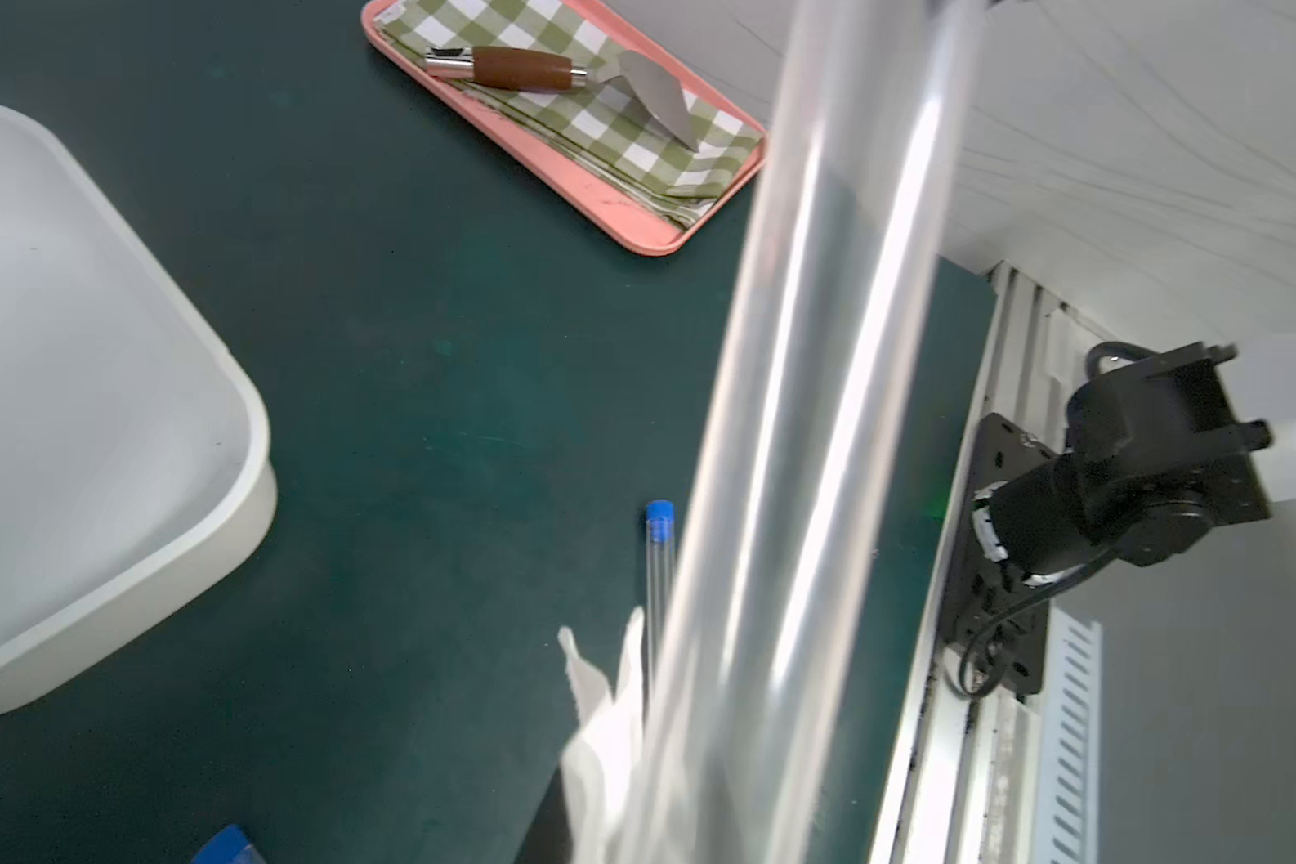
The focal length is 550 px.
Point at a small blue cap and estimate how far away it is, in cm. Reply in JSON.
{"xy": [227, 846], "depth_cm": 20.8}
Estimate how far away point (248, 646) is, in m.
0.243
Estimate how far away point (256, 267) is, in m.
0.322
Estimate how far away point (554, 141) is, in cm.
43.0
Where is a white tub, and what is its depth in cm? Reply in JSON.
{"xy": [69, 478], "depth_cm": 25.0}
